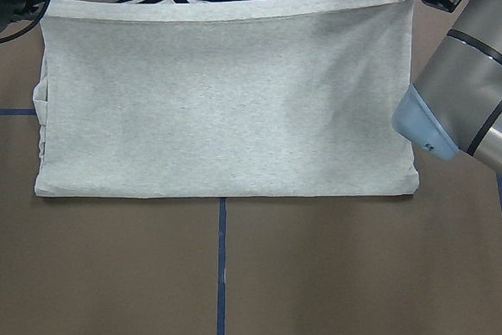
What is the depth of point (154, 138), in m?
0.871
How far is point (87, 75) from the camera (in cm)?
89.6
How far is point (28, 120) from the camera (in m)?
0.891
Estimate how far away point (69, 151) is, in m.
0.864
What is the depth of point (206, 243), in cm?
82.6
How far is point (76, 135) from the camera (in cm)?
86.4
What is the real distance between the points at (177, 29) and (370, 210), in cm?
38.7
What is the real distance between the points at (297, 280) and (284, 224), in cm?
7.9
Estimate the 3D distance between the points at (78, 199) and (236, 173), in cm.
22.7
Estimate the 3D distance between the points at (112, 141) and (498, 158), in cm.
52.8
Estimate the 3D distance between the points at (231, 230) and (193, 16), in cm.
31.0
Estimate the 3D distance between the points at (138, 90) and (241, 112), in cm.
15.7
